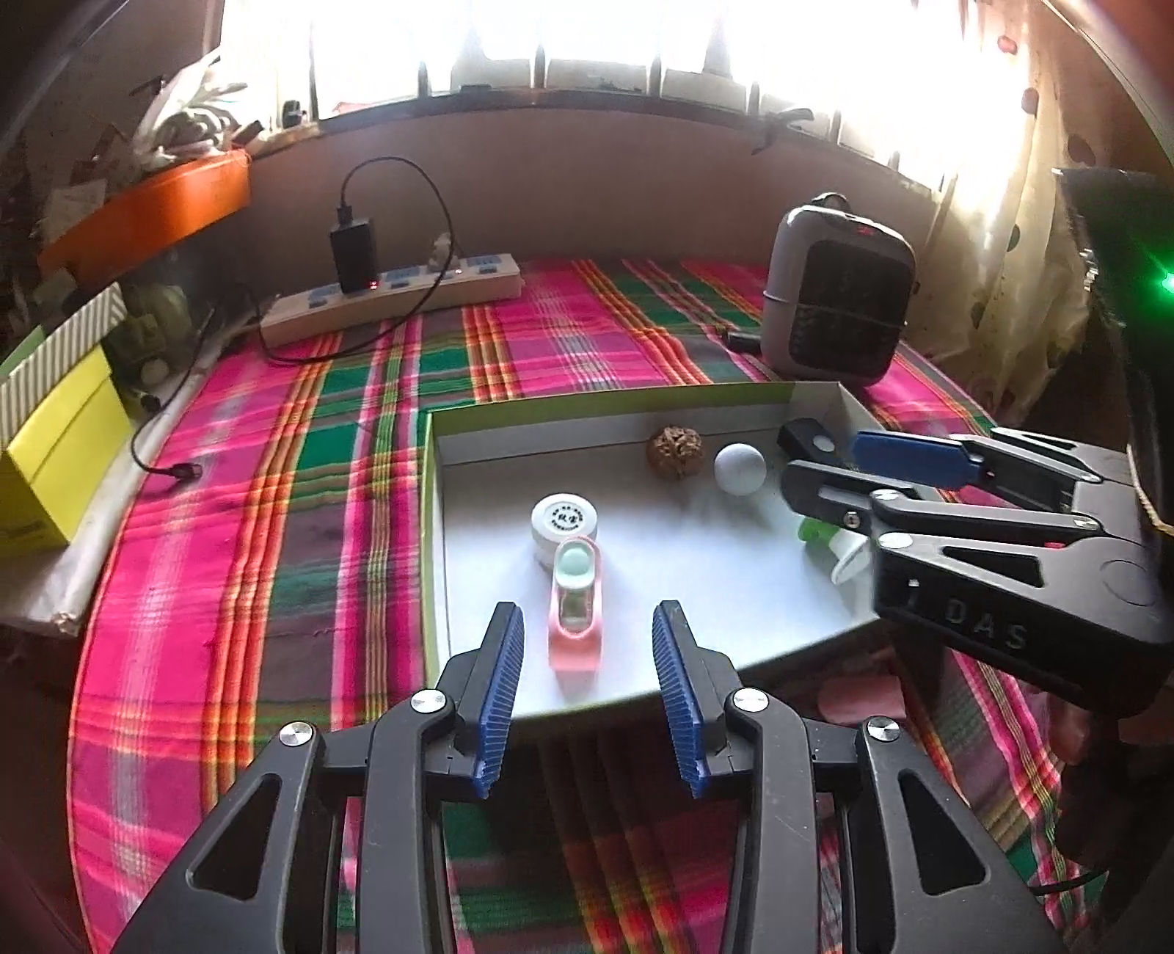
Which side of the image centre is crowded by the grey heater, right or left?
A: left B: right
B
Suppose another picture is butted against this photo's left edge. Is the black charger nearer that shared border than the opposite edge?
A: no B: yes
B
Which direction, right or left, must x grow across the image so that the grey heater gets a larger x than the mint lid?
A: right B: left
A
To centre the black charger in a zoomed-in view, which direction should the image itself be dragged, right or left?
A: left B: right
B
